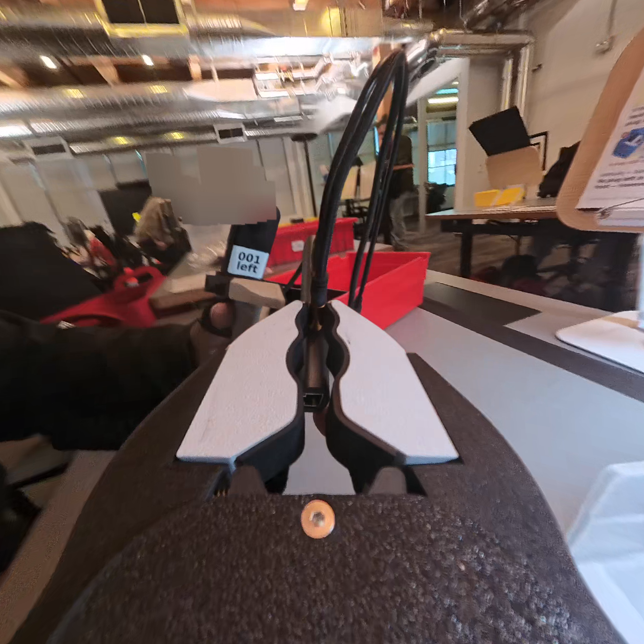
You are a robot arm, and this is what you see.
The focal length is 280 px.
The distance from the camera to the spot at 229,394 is 3.1 in.
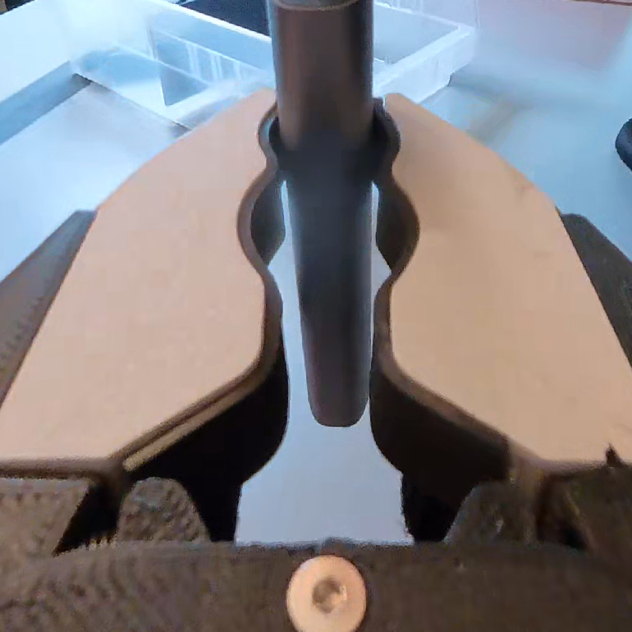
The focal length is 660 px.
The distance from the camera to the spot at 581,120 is 18.5 in.
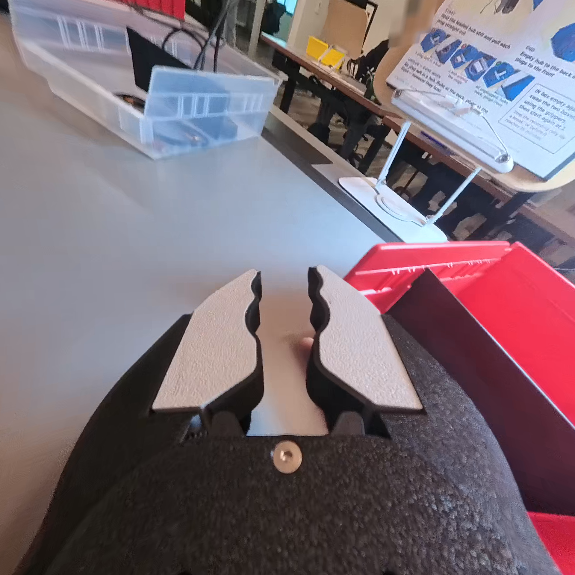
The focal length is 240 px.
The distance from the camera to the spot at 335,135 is 123.7 in.
